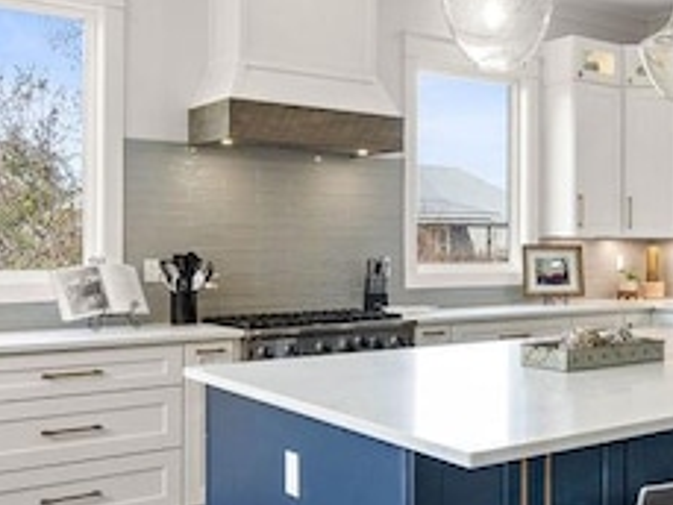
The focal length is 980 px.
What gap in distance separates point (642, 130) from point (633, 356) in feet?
11.2

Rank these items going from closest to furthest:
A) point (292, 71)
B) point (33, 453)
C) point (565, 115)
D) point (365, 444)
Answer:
point (365, 444), point (33, 453), point (292, 71), point (565, 115)

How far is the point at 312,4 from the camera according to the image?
4.92 m

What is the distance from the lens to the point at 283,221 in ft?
17.0

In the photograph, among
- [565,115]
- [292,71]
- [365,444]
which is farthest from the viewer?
[565,115]

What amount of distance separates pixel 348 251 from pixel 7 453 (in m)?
1.97

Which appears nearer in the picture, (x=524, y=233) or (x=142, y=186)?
(x=142, y=186)

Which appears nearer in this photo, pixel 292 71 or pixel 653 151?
pixel 292 71

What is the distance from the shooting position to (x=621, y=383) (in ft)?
8.49

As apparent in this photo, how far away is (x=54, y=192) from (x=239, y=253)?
85 cm

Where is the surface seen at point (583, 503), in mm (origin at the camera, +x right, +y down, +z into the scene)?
(610, 625, 2339)

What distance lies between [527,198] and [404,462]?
4.14 metres

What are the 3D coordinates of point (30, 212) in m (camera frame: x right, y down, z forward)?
(-1.30, -0.17, 4.79)

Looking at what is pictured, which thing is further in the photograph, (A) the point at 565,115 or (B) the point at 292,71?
(A) the point at 565,115

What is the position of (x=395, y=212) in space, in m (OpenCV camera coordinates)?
(0.35, -0.22, 5.51)

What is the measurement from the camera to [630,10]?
635cm

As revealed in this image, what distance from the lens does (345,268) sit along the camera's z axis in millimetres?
5336

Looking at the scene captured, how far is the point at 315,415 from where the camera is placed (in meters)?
2.33

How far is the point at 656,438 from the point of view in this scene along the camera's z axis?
2498 millimetres

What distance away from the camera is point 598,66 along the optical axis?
19.5 ft

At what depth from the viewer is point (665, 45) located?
306 centimetres

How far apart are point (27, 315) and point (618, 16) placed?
13.5ft

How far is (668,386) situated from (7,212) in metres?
3.24
